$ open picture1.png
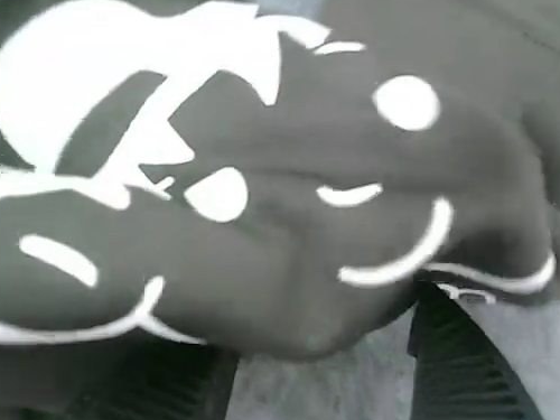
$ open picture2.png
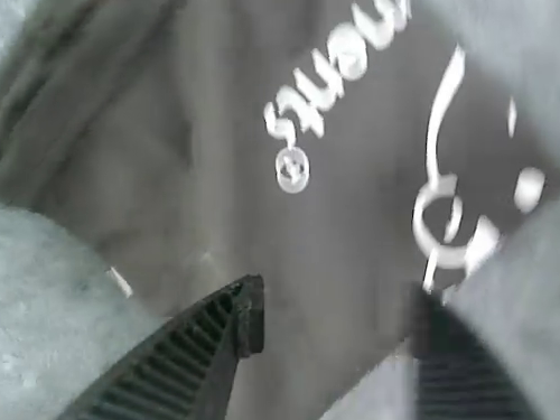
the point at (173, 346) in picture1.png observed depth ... 0.10m.
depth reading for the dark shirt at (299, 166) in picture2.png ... 0.19m.
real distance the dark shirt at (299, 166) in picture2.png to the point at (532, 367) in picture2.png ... 0.13m.
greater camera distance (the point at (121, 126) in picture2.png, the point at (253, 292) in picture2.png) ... The point at (121, 126) in picture2.png.
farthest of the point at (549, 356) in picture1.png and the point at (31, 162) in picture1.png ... The point at (549, 356) in picture1.png.
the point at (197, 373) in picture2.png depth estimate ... 0.10m.
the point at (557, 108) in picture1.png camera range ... 0.13m.
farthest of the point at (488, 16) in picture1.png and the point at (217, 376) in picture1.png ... The point at (488, 16) in picture1.png.
